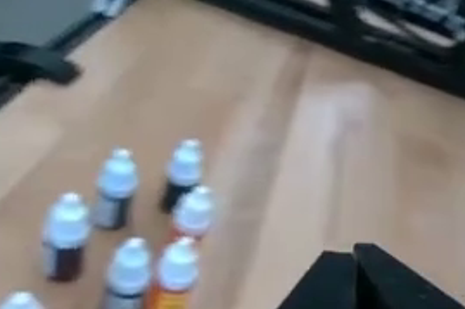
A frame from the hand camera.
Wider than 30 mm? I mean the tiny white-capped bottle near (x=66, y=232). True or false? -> False.
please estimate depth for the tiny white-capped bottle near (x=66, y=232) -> ~25.6 cm.
